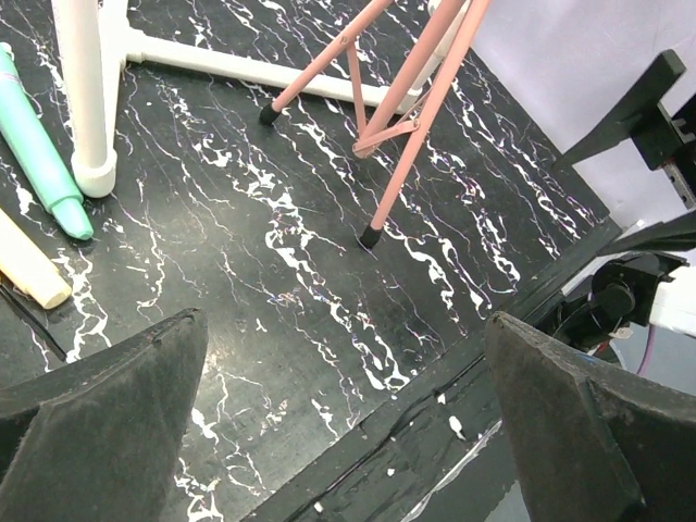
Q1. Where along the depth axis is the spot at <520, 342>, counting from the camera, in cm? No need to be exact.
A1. Roughly 12 centimetres.

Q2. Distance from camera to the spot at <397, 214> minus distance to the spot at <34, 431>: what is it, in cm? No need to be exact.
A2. The spot at <397, 214> sits 52 centimetres further back.

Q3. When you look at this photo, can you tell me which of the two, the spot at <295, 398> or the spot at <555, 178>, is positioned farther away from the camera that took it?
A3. The spot at <555, 178> lies farther out.

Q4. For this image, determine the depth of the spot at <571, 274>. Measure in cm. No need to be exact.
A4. Around 66 centimetres.

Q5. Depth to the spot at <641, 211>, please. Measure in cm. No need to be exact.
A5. Around 76 centimetres.

